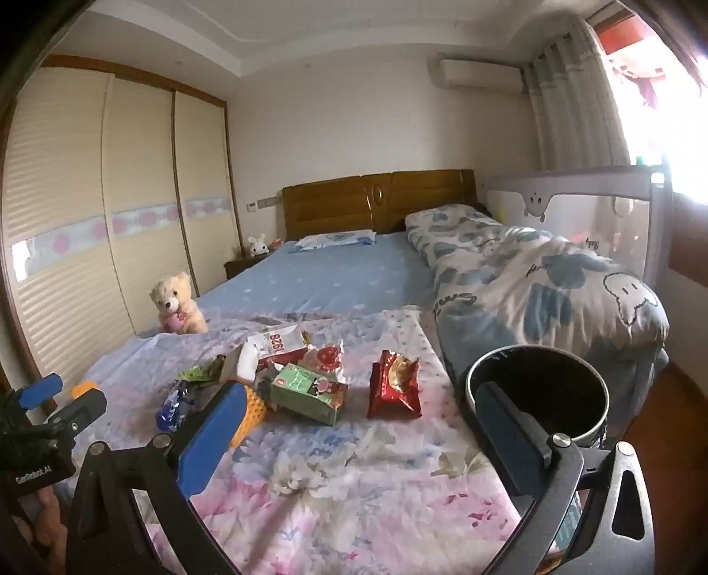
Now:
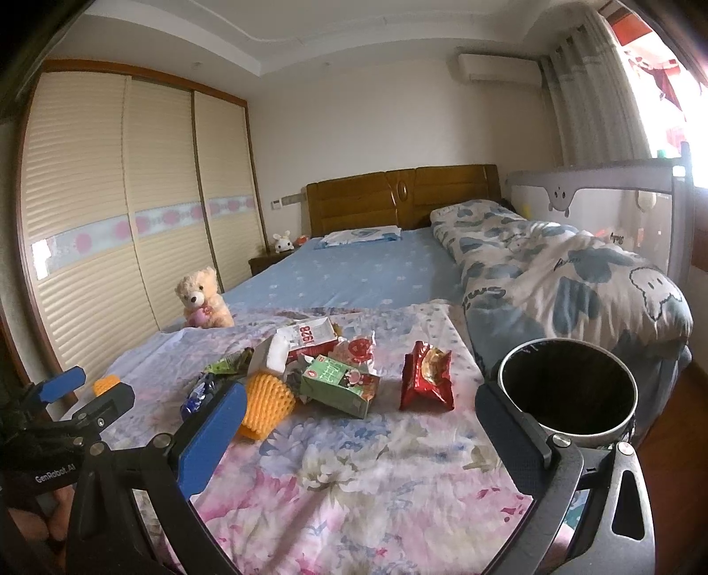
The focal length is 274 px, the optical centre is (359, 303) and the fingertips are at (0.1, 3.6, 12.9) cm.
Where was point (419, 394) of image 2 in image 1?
[386, 402]
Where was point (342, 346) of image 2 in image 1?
[311, 354]
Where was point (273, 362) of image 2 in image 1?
[243, 370]
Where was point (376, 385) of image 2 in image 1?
[345, 393]
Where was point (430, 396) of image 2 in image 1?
[397, 403]
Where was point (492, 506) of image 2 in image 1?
[460, 511]
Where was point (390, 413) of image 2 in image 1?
[359, 420]
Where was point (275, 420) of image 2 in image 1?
[246, 428]
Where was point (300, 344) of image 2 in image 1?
[270, 352]
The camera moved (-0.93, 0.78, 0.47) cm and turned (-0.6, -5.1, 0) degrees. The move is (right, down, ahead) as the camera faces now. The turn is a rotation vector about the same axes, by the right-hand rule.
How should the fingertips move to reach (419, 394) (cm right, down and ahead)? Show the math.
In image 1: (386, 402)
Lens distortion: small
Without the rotation = (386, 402) rotated by (0.6, 5.1, 0) degrees = (411, 400)
Disparity in x = 411 - 419 = -8 px, too small to triangulate
Depth by eye ≈ 28.7 cm
Right of the camera ≈ 6.6 cm
Down from the camera ≈ 10.1 cm
From the fingertips = (right, down, depth) - fingertips = (6.6, 10.1, 28.7) - (0.1, 3.6, 12.9) = (6.5, 6.5, 15.8) cm
Between the fingers? no
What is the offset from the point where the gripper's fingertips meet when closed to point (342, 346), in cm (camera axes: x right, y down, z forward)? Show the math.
In image 1: (311, 354)
Lens distortion: small
Without the rotation = (311, 354) rotated by (0.6, 5.1, 0) degrees = (336, 350)
Disparity in x = 336 - 342 = -6 px, too small to triangulate
Depth by eye ≈ 36.9 cm
Right of the camera ≈ -2.4 cm
Down from the camera ≈ 5.9 cm
From the fingertips = (right, down, depth) - fingertips = (-2.4, 5.9, 36.9) - (0.1, 3.6, 12.9) = (-2.5, 2.3, 24.0) cm
Between the fingers? no
